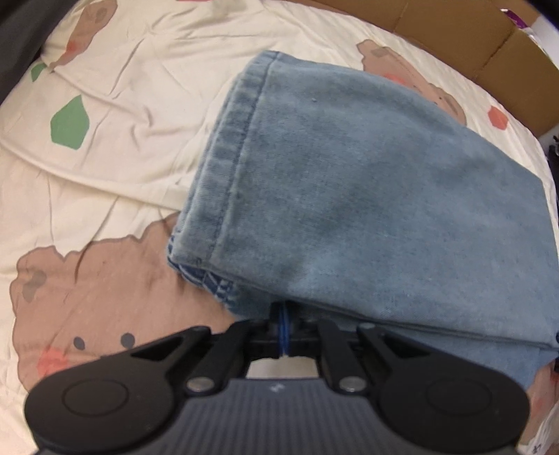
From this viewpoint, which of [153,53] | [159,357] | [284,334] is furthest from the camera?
[153,53]

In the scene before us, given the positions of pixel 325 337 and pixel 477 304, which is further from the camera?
pixel 477 304

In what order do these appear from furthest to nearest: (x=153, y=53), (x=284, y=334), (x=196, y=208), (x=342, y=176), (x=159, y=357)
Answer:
1. (x=153, y=53)
2. (x=342, y=176)
3. (x=196, y=208)
4. (x=284, y=334)
5. (x=159, y=357)

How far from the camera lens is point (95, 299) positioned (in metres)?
0.151

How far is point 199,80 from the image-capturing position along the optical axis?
0.723 ft

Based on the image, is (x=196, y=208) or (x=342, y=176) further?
(x=342, y=176)

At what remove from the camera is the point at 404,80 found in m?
0.274

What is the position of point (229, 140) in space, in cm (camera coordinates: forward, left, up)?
(13.8, 2.8, 6.1)

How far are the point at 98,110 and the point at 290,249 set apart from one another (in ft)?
0.772

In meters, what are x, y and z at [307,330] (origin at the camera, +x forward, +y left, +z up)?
(0.104, -0.012, -0.035)

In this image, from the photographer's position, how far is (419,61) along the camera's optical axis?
316mm

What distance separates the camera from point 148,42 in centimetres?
21.6

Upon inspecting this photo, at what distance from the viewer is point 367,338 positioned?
8.5 cm

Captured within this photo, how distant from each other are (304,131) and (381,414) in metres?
0.156

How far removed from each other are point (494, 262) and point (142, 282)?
309 millimetres

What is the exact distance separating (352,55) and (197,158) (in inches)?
10.50

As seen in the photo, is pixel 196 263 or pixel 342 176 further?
pixel 342 176

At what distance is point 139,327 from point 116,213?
87 millimetres

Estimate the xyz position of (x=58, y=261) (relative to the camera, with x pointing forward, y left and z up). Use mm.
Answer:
(151, 174, -12)

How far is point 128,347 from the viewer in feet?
0.481

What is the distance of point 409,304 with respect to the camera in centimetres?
15.6

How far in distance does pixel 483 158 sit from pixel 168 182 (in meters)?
0.337

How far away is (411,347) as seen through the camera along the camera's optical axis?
0.251 feet
